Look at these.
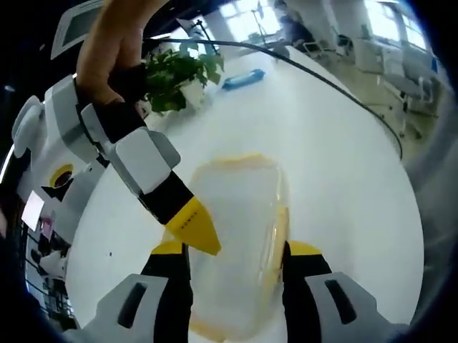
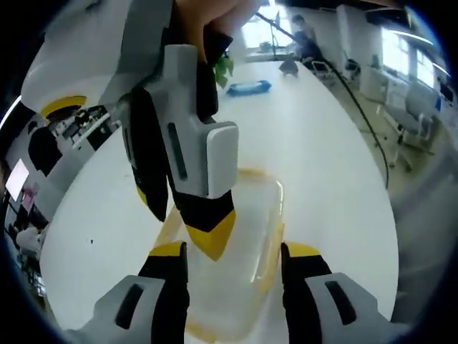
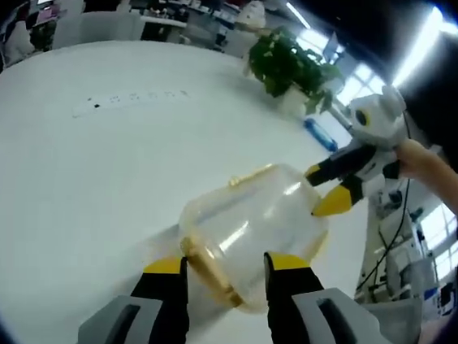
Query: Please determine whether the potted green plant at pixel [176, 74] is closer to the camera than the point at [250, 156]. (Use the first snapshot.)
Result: Nope.
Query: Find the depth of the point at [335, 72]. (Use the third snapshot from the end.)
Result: That's 191.5 centimeters.
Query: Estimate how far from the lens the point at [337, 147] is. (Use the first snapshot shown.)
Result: 20.2 centimeters, roughly.
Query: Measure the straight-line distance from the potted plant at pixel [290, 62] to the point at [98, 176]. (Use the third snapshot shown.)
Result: About 55.5 centimeters, straight-line.
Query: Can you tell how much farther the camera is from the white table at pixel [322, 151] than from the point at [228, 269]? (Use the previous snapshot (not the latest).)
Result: Approximately 10.3 centimeters.
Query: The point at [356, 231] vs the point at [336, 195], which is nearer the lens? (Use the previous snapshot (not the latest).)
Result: Pretty sure it's the point at [356, 231].
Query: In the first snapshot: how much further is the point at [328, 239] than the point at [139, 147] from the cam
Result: That's about 6.8 centimeters.
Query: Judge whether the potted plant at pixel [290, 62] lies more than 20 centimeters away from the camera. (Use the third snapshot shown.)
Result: Yep.
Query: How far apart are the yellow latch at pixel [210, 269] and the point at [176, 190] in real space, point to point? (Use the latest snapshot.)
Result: Close to 12.7 centimeters.
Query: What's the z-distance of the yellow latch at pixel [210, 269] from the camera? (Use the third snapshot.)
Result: Somewhere near 10.1 centimeters.
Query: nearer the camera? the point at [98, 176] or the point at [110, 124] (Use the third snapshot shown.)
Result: The point at [98, 176].
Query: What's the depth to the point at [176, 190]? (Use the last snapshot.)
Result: Its depth is about 20.9 centimeters.
